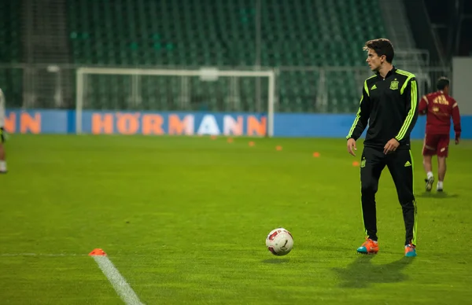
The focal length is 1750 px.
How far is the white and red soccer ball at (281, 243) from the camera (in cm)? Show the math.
Opposite edges: (265, 241), (293, 241)
Physical size: about 26.9 cm
Apparent size = 293 - 265 = 28 px
Distance from the camera = focal length * physical size / apparent size = 1750 * 26.9 / 28 = 1681.2 cm
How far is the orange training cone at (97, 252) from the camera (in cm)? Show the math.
Opposite edges: (88, 254), (106, 253)
Physical size: about 16.7 cm
Apparent size = sqrt((106 - 88)^2 + (254 - 253)^2) = 18 px
Distance from the camera = focal length * physical size / apparent size = 1750 * 16.7 / 18 = 1623.6 cm
